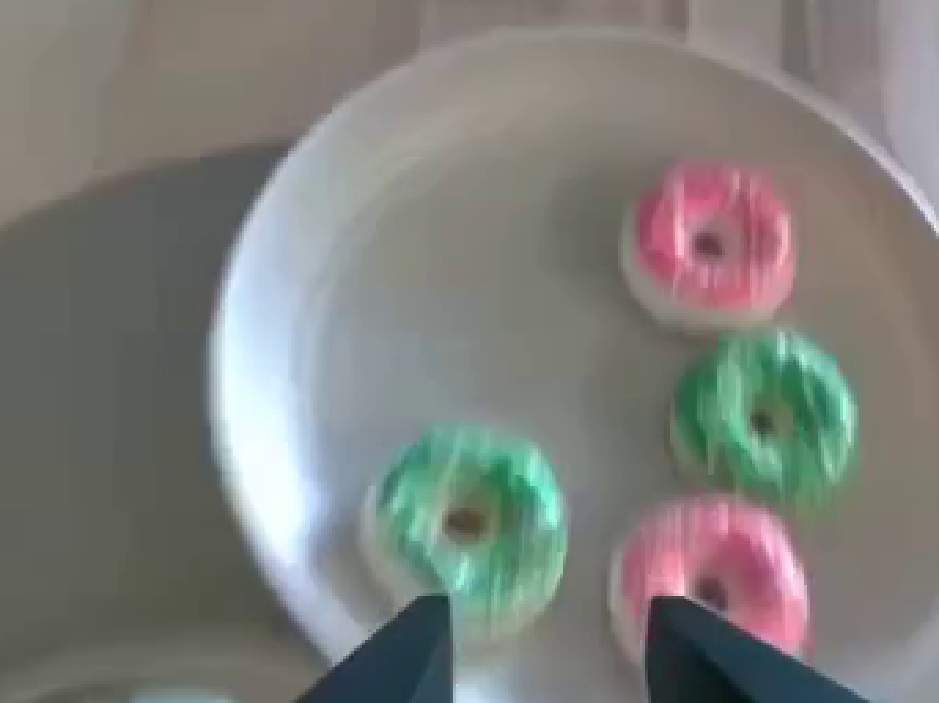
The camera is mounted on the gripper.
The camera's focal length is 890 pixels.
Query: For pointing straight at the bare pale plate near (424, 295), is the needed shift up or down in the camera frame?
Result: up
Query: Could you work out how far sideways the hand needs to shift to line up with the red mini donut near (712, 223)? I need it in cm. Positive means right.
Result: 4.9
Query: What is the lateral distance, with direction, from the gripper tips to the bare pale plate near (424, 295)? I need it in cm. Positive means right.
Result: -2.5
Query: In this picture, the green mini donut near (767, 418) is left of the gripper or right?
Result: right
